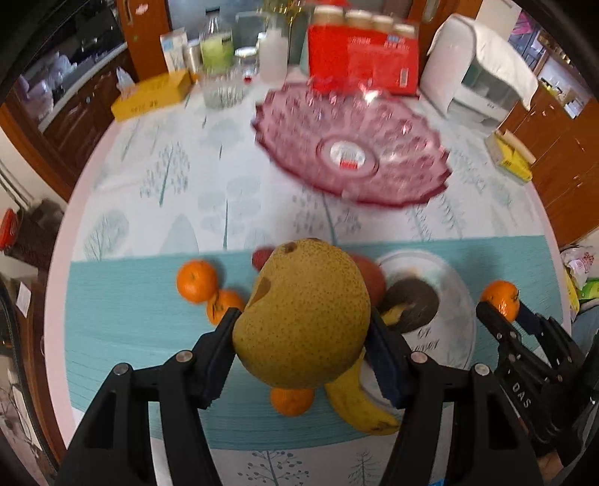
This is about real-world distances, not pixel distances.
The point at (380, 364) is how far from the point at (367, 396)? 17.2 centimeters.
Please identify which of the point at (306, 424) and the point at (283, 302) is nearest the camera. The point at (283, 302).
I need to know: is the point at (187, 90) over 90 centimeters from the camera? Reply YES or NO. NO.
